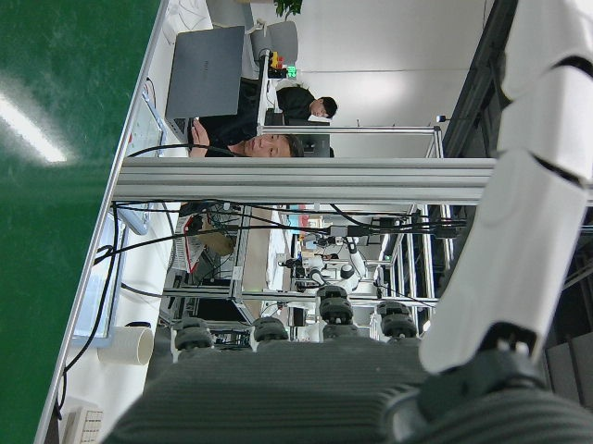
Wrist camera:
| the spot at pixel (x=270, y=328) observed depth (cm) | 21.2 |
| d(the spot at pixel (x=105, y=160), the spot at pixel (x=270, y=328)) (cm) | 32.7 |
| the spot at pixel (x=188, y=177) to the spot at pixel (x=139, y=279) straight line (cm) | 59.4 |
